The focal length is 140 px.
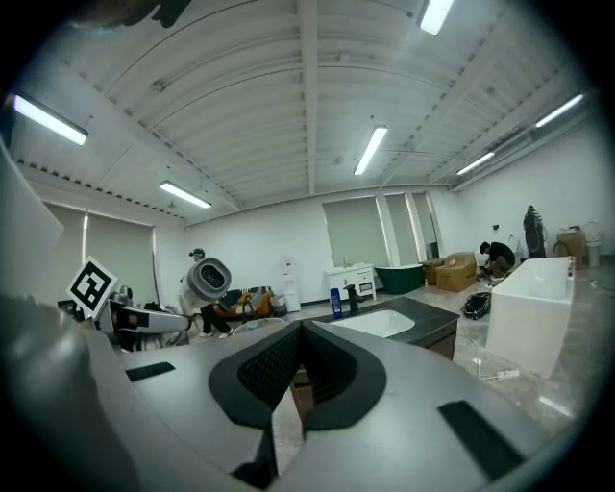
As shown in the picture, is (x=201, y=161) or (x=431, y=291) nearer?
(x=201, y=161)

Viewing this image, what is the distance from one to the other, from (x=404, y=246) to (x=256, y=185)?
3931 mm

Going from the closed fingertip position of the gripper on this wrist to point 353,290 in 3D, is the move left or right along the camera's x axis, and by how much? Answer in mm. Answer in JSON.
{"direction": "right", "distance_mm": 298}

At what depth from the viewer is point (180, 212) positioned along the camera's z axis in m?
2.985

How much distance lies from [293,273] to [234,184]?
7.350ft

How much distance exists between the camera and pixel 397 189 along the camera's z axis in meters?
3.491

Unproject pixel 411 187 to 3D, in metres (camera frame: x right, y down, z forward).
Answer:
(3.135, -1.817, 3.464)

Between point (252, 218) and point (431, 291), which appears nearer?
point (431, 291)

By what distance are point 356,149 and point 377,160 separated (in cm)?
68.0

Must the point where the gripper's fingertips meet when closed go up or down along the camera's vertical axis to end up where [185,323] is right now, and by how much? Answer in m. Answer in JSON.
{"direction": "down", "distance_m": 0.065}

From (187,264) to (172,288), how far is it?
805 millimetres

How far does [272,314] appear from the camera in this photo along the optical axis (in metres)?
2.929

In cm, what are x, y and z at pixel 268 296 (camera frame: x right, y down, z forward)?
(-75.7, 99.2, 299.5)

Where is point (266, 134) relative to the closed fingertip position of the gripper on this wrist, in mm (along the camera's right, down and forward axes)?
(-480, -1579, 1470)

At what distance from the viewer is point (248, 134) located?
4.929ft

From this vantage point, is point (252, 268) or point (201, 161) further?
point (252, 268)

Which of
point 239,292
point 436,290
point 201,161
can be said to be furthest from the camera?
point 239,292

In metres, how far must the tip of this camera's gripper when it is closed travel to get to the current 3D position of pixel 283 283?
3.084

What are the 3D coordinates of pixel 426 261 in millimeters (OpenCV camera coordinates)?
(3016, 285, 2959)

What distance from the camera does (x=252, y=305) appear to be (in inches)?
86.87

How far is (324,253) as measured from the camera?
134.24 inches

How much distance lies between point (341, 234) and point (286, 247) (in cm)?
136.4

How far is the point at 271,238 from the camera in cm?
344.4

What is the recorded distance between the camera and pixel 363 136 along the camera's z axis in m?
1.819

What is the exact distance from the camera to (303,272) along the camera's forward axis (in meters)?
3.384

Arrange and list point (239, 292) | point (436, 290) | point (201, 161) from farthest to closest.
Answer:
1. point (239, 292)
2. point (436, 290)
3. point (201, 161)

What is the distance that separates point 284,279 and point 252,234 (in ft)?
4.494
